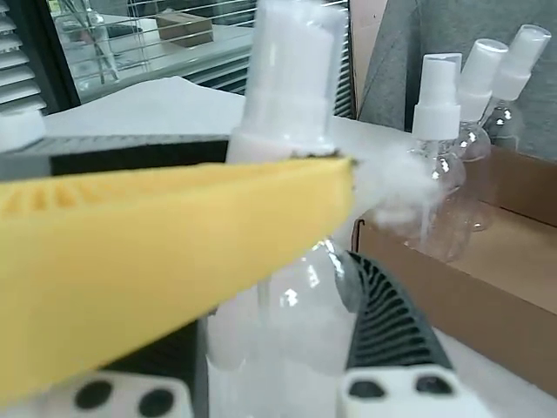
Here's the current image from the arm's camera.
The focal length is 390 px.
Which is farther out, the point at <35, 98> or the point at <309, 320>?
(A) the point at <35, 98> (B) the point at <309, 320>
(A)
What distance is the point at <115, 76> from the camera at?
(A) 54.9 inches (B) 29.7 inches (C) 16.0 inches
(B)
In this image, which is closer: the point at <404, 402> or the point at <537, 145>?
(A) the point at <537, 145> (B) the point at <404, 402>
(B)
